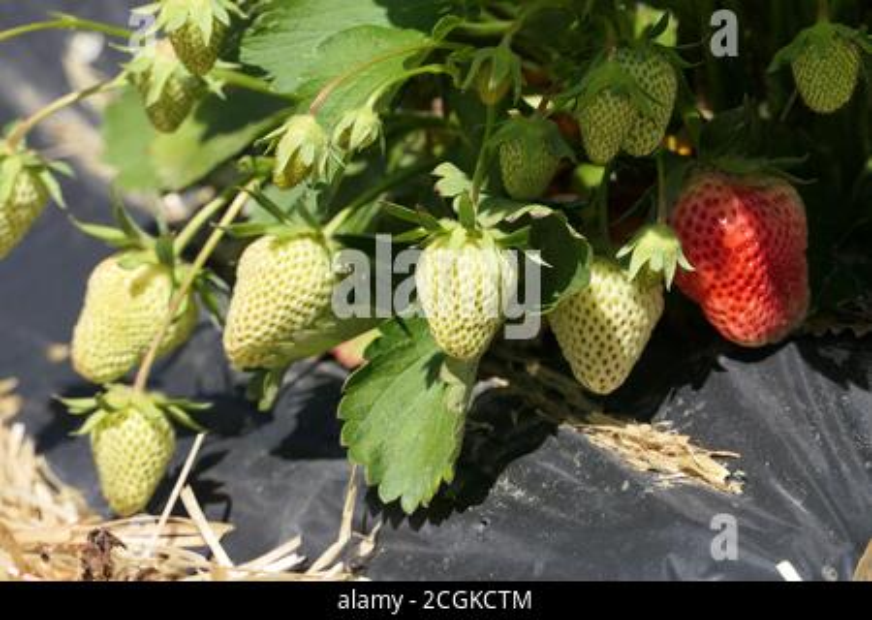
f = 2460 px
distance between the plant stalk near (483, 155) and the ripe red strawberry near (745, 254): 7.0 centimetres
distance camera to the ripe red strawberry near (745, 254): 59.5 centimetres
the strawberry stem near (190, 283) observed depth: 63.2 centimetres
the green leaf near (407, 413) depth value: 59.6 centimetres
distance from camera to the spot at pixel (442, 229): 56.3 centimetres
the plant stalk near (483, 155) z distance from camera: 57.8 centimetres
